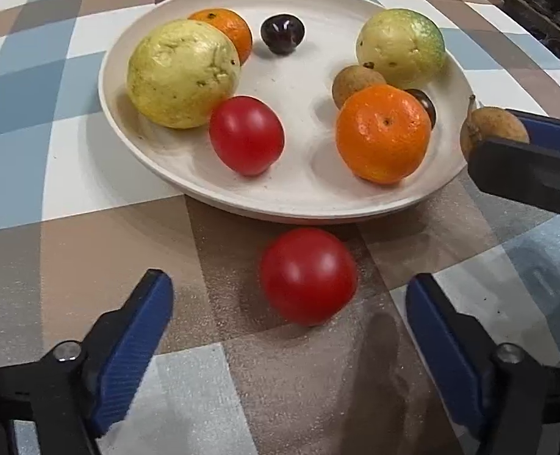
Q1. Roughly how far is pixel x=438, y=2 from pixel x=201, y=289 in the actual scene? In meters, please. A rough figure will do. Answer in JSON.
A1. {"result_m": 0.41}

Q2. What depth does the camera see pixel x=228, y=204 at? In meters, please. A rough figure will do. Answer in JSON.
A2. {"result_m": 0.14}

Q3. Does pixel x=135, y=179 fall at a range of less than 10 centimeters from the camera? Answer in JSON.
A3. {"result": false}

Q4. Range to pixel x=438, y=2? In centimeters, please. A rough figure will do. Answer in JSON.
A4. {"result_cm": 35}

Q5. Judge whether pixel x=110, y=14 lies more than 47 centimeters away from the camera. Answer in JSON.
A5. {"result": false}

